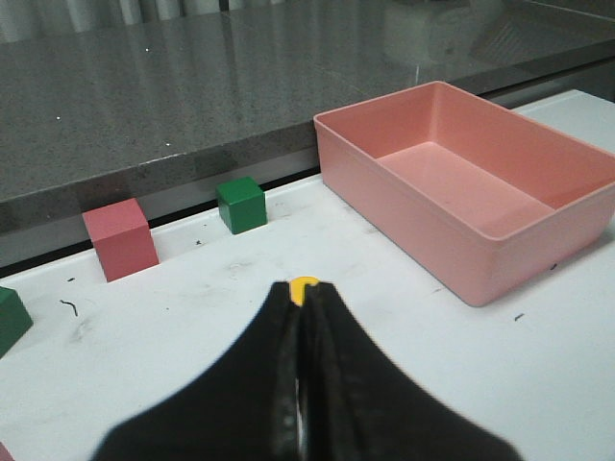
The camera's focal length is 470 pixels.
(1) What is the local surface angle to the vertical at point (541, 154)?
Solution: roughly 2°
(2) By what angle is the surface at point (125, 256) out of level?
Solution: roughly 89°
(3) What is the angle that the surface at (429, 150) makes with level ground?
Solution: roughly 2°
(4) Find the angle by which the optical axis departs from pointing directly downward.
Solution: roughly 52°
